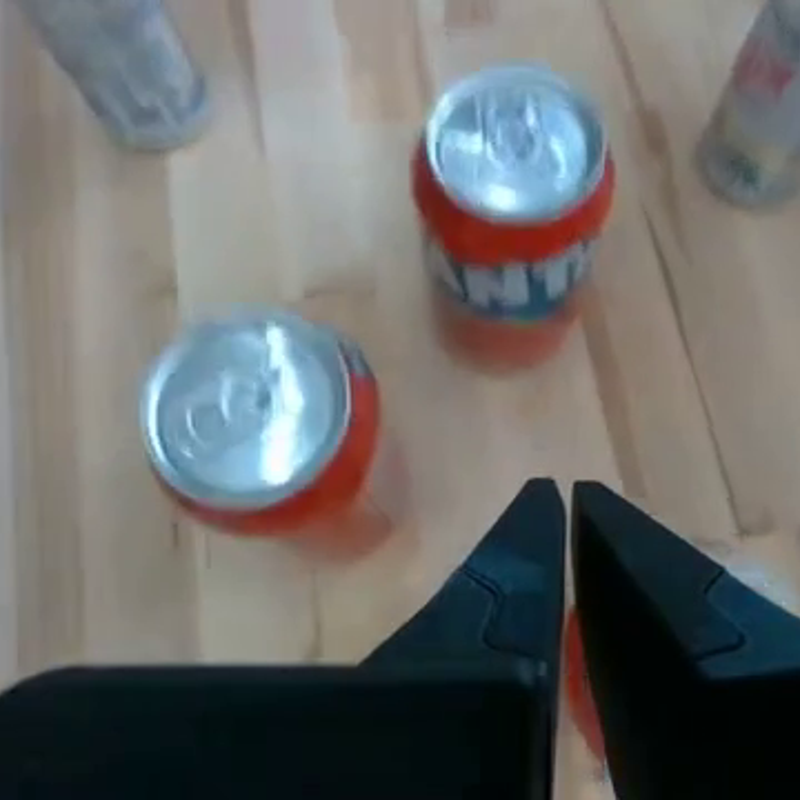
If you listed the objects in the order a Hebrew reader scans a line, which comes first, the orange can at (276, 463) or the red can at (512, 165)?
the red can
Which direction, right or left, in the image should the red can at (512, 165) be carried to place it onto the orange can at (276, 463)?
left
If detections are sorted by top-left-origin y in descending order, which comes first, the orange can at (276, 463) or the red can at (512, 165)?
the orange can
